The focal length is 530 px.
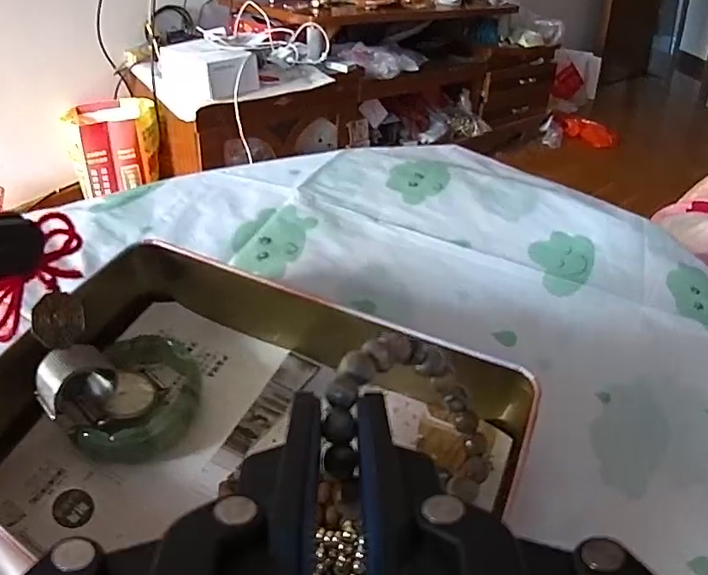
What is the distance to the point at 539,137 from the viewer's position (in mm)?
1931

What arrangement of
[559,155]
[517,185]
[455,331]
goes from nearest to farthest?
[455,331] < [517,185] < [559,155]

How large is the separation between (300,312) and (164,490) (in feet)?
0.314

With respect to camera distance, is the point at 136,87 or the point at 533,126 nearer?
the point at 136,87

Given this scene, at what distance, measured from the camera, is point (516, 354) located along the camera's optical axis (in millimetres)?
259

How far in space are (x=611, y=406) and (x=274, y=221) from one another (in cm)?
22.4

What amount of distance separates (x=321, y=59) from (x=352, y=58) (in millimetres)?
149

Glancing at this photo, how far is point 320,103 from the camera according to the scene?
3.942 feet

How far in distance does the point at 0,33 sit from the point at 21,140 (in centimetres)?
31.0

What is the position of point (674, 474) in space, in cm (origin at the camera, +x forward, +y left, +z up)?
(19.8, -14.8, -8.7)

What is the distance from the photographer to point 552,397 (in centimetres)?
23.7

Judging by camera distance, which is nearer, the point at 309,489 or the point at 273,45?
the point at 309,489

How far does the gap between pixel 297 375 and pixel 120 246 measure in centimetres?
14.4

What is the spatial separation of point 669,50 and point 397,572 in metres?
4.675

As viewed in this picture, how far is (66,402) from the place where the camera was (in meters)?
0.178

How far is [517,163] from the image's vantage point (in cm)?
176.4

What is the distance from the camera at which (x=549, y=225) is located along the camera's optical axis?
0.341 meters

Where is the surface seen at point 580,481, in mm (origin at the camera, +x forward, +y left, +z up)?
(200, -98, -84)

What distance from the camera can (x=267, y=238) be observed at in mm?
314

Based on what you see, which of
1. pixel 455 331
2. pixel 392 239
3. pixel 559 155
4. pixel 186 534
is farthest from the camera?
pixel 559 155

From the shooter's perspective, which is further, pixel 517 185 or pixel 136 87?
pixel 136 87

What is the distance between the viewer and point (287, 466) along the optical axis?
0.293 feet

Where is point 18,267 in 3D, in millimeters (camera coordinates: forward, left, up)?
(141, 106, 6)
